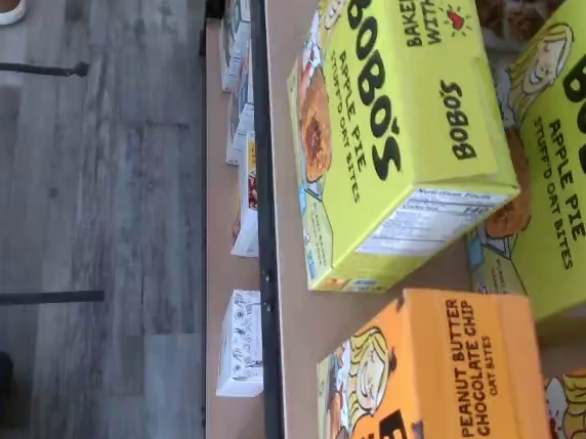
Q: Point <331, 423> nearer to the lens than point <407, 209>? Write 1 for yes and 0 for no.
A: 0
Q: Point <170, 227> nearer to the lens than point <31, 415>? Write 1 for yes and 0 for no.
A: 0
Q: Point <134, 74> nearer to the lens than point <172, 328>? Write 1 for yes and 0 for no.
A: 0
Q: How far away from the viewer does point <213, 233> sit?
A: Approximately 1069 mm.
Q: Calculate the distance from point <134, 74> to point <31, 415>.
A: Close to 676 mm.
